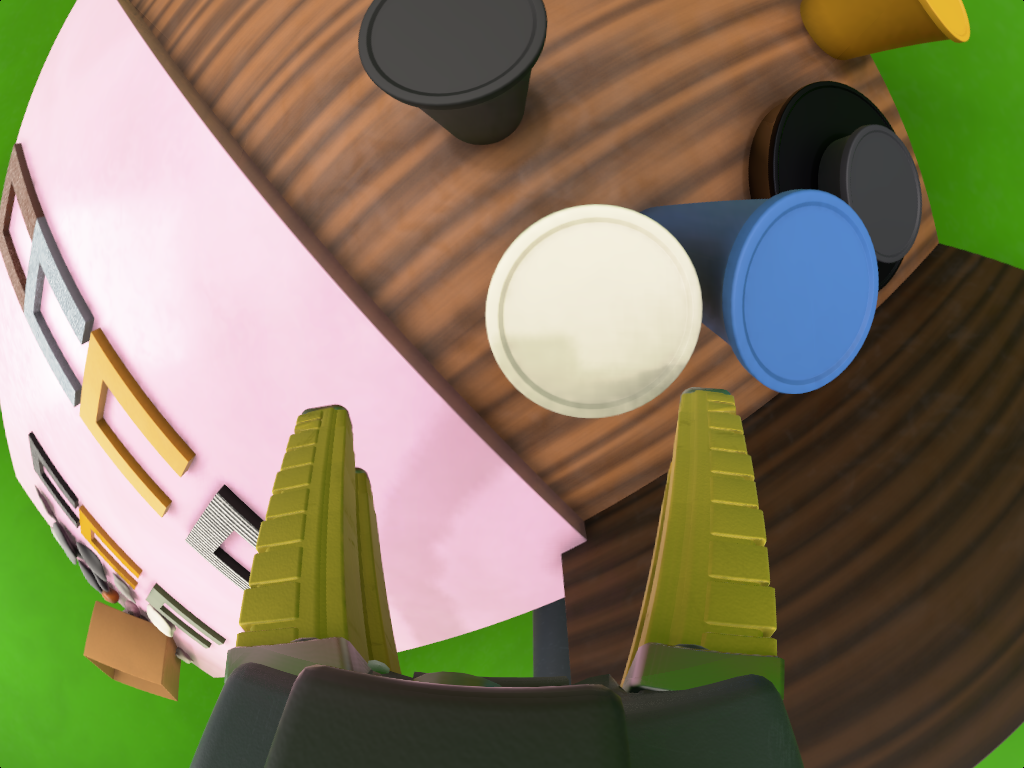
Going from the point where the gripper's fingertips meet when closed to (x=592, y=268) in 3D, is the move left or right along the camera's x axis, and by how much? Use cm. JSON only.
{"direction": "right", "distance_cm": 3.0}

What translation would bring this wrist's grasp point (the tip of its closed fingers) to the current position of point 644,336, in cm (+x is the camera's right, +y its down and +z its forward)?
(5.4, -4.3, 0.7)

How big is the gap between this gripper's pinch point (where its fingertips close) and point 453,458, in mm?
260

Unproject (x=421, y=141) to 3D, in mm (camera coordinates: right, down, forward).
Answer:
(-81, -218, 293)

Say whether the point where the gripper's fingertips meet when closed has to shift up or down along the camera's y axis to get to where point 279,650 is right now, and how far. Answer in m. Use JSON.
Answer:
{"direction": "down", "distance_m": 0.022}

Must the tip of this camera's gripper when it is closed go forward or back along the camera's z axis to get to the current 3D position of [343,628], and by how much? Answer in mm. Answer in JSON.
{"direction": "back", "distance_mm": 90}

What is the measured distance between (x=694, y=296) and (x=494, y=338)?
0.084 metres

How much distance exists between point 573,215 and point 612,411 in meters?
0.084

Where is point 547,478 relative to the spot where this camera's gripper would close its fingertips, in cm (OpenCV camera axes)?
(4.1, 8.7, 29.8)

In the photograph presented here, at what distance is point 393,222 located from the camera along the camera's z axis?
0.326m

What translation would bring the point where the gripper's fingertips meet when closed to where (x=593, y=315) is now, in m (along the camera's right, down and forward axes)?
(0.032, -0.051, 0.004)

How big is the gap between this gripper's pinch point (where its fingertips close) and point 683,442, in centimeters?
6.5

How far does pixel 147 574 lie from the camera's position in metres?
0.629

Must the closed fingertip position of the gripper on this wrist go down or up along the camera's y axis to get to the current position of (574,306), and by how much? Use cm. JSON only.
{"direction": "up", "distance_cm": 5.4}

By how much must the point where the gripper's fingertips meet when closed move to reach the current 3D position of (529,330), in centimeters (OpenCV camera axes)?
(0.6, -4.5, 0.8)

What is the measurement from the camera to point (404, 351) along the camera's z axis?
0.354 meters

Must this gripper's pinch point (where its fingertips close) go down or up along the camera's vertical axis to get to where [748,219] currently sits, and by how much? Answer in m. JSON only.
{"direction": "up", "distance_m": 0.090}

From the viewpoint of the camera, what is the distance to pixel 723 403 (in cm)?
11.7

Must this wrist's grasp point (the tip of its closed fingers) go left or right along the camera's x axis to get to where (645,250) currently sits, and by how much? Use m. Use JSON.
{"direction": "right", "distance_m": 0.051}

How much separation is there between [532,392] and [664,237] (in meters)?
0.083
